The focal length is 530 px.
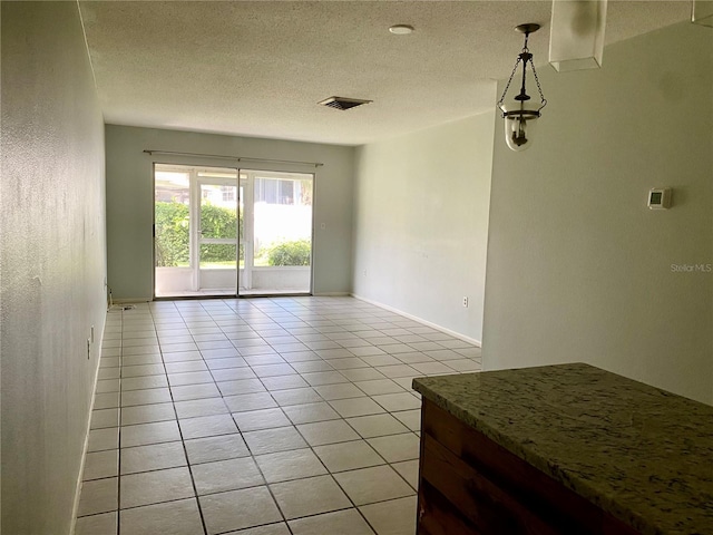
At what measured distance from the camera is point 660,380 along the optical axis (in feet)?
9.21

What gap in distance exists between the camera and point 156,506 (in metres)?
2.28

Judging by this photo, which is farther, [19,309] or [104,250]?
[104,250]

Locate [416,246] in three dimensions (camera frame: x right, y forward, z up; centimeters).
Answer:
(75, 663, 26)

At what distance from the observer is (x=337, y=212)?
8438 millimetres

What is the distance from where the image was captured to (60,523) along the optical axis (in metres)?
1.73

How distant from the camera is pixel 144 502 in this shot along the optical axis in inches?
90.9

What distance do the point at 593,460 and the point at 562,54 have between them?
1.02m

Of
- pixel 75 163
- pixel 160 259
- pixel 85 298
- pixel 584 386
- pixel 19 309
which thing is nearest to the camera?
pixel 19 309

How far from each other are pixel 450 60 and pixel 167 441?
9.80 feet

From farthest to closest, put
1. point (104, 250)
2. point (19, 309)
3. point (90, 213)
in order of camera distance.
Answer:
1. point (104, 250)
2. point (90, 213)
3. point (19, 309)

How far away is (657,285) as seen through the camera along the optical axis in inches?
111

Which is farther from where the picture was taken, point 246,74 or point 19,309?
point 246,74

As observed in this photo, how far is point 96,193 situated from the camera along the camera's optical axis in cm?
454

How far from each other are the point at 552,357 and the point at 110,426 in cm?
282

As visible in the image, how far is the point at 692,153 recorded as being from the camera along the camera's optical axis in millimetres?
2682

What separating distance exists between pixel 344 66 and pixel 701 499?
3.49 meters

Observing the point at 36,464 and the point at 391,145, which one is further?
the point at 391,145

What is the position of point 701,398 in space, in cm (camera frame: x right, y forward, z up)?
(172, 261, -65)

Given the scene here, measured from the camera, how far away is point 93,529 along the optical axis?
210 centimetres

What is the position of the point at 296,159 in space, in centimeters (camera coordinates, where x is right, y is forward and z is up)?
(-90, 798, 163)

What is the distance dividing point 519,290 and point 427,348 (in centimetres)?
164

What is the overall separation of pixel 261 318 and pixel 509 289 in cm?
352
